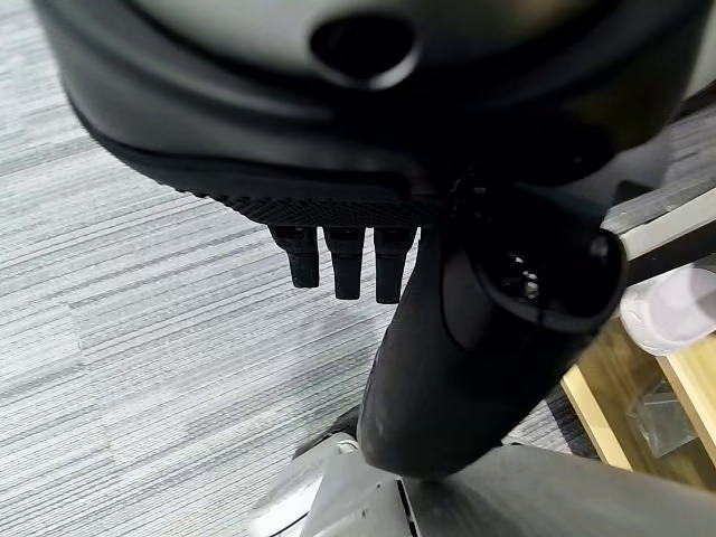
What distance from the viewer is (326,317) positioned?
579 mm

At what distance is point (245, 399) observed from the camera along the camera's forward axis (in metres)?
0.541

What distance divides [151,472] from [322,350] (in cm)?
30.5

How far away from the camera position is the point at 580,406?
0.496 metres

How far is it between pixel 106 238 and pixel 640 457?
0.899 metres

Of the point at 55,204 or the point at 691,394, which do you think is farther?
the point at 55,204

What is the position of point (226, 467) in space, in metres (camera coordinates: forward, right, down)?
(0.522, -0.230, 0.286)

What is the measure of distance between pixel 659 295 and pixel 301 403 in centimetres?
48.8

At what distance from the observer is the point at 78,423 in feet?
1.660

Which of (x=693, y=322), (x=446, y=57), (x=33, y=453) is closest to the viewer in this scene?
(x=446, y=57)

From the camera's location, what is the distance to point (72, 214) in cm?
57.2

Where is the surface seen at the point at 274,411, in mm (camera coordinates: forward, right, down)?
(540, -161, 207)

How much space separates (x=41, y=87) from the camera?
61.6 centimetres

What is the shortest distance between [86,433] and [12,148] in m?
0.515

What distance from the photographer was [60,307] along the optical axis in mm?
538

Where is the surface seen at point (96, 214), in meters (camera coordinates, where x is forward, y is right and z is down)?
(0.577, -0.476, -0.115)

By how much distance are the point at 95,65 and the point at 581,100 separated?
0.063 m

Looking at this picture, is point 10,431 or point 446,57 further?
point 10,431

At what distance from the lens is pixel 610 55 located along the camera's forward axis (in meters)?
0.040

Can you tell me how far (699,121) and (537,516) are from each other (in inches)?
41.90

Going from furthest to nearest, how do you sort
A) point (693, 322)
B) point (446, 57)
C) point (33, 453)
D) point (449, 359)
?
point (33, 453)
point (693, 322)
point (449, 359)
point (446, 57)

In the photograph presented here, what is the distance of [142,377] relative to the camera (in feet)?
1.747

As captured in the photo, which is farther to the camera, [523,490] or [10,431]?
[10,431]
